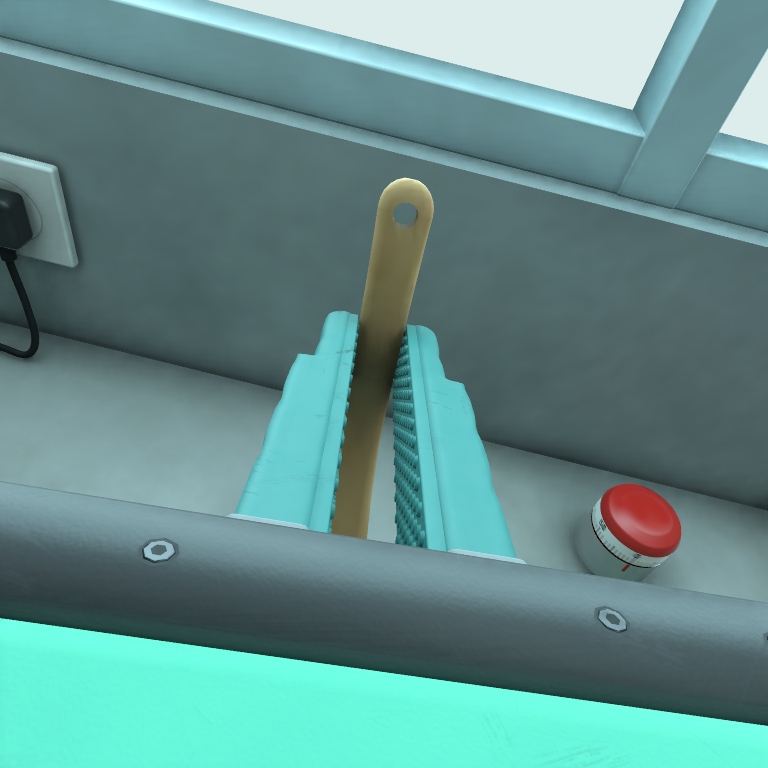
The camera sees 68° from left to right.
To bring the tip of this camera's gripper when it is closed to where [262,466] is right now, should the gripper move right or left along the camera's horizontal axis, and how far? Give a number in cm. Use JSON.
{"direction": "left", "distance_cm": 2.0}

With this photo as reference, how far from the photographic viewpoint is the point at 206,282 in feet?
1.497

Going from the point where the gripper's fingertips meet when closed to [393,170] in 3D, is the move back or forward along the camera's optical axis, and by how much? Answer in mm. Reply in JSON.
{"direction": "forward", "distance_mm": 163}

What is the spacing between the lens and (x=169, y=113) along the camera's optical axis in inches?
14.48

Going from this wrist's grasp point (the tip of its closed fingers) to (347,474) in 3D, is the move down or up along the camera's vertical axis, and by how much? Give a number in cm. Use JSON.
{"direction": "down", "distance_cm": 4.8}

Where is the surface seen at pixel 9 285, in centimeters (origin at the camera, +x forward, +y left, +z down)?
(49.2, 32.4, -8.5)

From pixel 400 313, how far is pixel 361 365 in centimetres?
2.4

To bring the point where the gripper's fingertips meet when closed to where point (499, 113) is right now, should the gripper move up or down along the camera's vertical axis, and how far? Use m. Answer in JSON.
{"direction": "up", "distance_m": 0.158}

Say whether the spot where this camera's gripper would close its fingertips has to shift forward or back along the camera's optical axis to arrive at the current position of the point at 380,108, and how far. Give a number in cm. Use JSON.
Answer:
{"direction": "forward", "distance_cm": 15.9}

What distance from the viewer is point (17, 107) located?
38.1cm

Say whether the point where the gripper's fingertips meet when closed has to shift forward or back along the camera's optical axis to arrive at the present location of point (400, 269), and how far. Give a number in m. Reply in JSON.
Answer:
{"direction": "back", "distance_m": 0.020}

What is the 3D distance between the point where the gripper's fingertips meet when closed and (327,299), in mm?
251

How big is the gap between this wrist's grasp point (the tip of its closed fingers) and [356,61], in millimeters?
235

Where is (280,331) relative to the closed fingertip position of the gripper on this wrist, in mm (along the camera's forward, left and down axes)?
(272, 85, -32)

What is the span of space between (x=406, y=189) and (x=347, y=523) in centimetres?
13.1

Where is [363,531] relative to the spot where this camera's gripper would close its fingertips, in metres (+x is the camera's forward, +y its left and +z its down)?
(0.027, 0.006, 0.074)

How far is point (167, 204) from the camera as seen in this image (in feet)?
1.357

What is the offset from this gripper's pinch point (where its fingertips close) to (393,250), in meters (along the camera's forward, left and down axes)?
(-0.022, -0.006, -0.031)

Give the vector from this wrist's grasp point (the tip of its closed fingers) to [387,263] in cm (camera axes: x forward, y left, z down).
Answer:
(-2.0, -0.4, -2.7)
